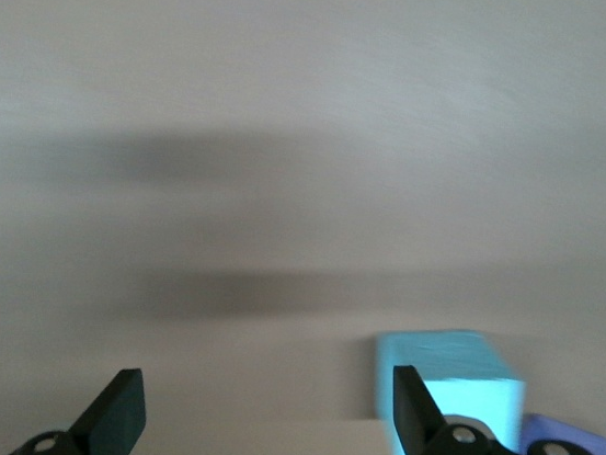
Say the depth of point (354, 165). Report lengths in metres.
0.255 metres
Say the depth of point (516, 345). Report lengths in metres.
0.283 metres
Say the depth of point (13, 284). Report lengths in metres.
0.271 metres
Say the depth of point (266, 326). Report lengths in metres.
0.279 metres
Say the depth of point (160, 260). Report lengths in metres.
0.268 metres
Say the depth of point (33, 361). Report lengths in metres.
0.283 metres
